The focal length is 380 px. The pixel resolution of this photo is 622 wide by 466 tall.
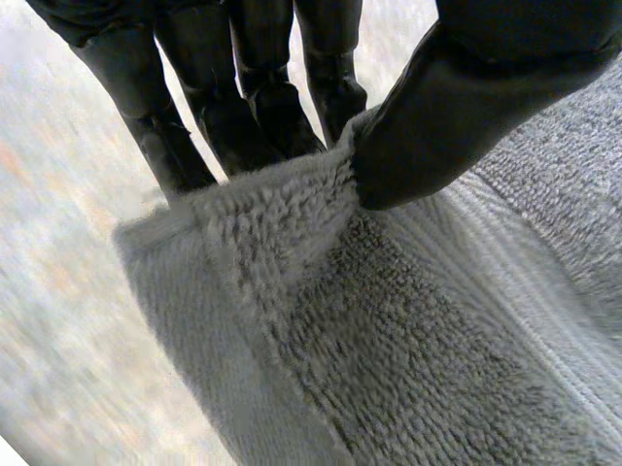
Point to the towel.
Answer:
(388, 360)

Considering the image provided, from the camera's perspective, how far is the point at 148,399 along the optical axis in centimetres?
56.0

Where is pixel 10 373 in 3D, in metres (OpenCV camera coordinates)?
(-0.411, 0.187, 0.515)

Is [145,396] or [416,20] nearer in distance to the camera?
[145,396]

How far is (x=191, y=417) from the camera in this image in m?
0.58

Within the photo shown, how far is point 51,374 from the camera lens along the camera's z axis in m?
0.53

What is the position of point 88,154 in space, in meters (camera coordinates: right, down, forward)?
(-0.334, -0.122, 0.566)

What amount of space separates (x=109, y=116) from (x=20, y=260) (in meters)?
0.24

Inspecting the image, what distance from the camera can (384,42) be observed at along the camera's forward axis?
29.17 inches

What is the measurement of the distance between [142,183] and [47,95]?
0.18m

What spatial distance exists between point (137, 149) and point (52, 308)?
10.24 inches

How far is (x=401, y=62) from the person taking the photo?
748 millimetres

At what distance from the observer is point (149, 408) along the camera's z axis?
0.56 m

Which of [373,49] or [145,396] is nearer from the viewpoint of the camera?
[145,396]

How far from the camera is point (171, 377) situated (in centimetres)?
57.4

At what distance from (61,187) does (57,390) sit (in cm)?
28.8

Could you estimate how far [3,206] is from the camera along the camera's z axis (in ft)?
1.73
